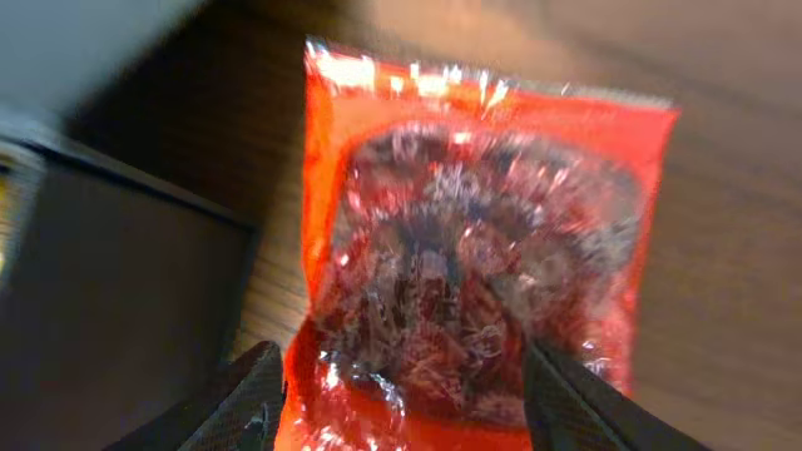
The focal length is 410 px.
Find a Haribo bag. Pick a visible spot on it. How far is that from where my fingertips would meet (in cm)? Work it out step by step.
Where the fingertips would meet: pixel (396, 373), depth: about 9.5 cm
Haribo bag: pixel (483, 174), depth: about 10.8 cm
Forward = object depth - fingertip depth = 10.8 - 9.5 = 1.3 cm
Right of the fingertips: about 2.3 cm
Down from the fingertips: about -4.8 cm
Distance = sqrt(forward^2 + right^2 + down^2) = sqrt(1.3^2 + 2.3^2 + (-4.8)^2) = 5.5 cm
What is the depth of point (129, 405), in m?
0.10
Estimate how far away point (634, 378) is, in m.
0.12
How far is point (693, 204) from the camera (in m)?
0.13
